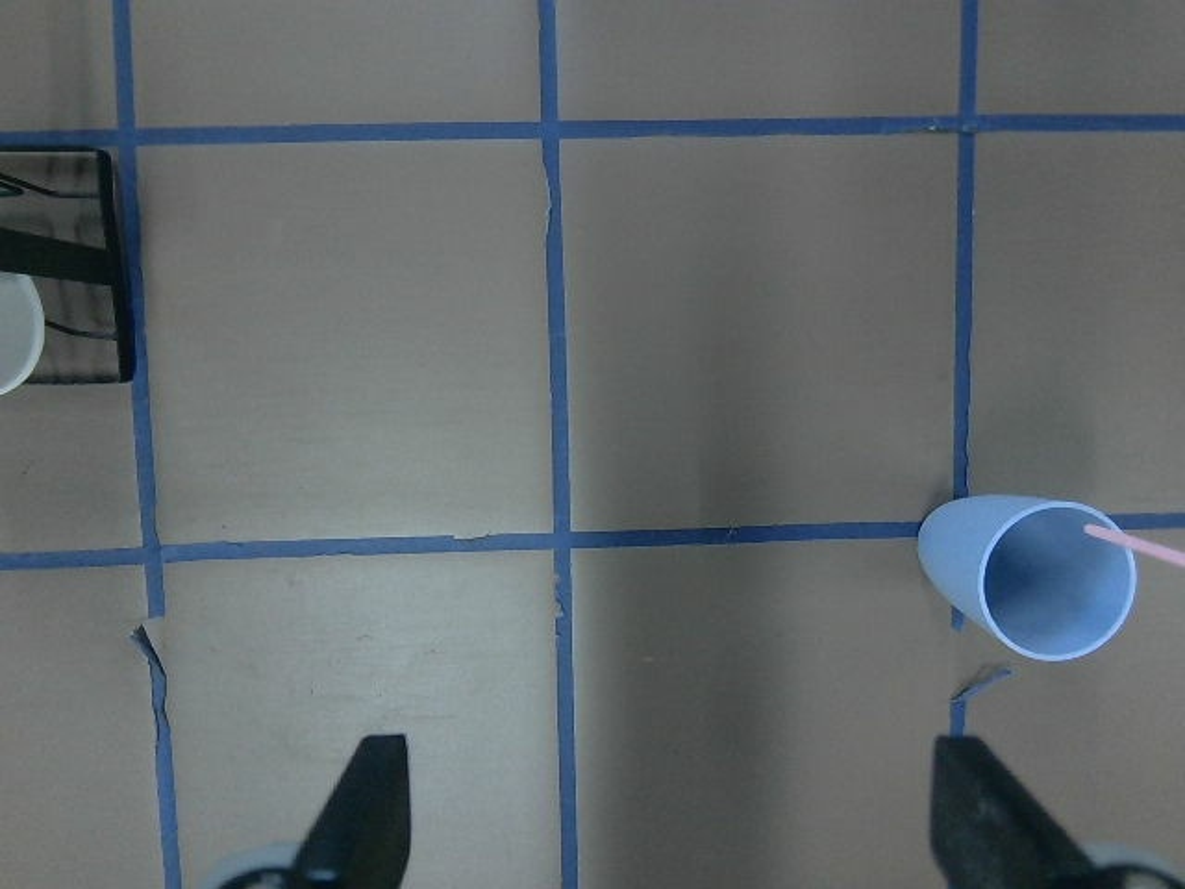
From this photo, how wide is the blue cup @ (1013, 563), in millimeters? 108 mm
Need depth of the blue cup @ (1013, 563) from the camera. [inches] 20.1 in
